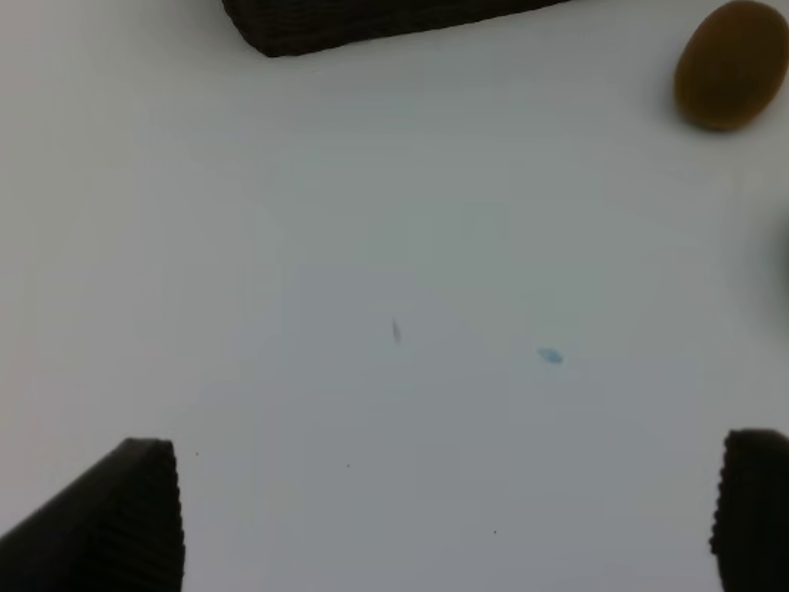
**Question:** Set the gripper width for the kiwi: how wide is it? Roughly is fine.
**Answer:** About 2 in.

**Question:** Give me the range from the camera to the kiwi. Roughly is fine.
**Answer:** About 18 in.

